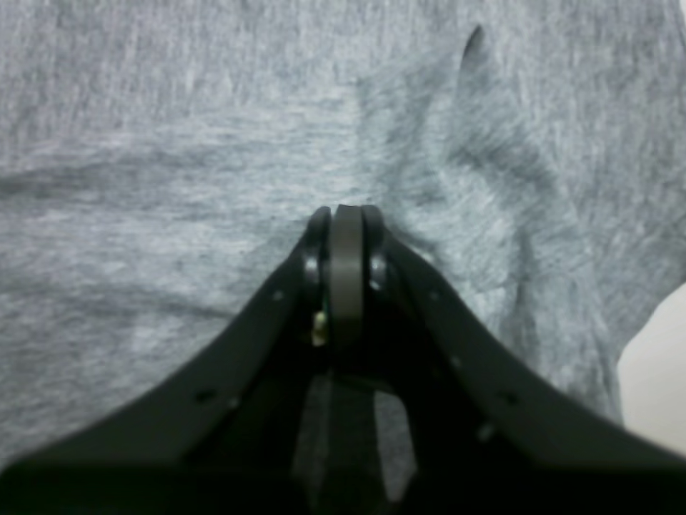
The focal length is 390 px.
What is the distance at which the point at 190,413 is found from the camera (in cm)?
5.6

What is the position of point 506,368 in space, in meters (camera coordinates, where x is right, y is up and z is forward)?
(0.027, -0.018, 0.062)

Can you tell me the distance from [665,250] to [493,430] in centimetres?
10.1

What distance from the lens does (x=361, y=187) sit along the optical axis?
11.8cm

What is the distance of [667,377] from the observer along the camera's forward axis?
10.8 centimetres

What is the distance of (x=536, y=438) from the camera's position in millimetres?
48

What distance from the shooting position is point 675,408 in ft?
0.355

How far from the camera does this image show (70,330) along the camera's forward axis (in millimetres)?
120

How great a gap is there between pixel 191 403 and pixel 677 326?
0.435 feet

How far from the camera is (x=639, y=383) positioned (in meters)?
0.109

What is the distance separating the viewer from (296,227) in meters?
0.120

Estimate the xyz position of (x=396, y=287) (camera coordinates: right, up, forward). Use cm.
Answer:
(1.2, -0.7, 8.8)

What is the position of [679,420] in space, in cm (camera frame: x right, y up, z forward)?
(10.1, -4.9, 10.8)

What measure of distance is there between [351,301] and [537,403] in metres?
0.048

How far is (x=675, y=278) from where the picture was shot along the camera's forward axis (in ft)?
0.359
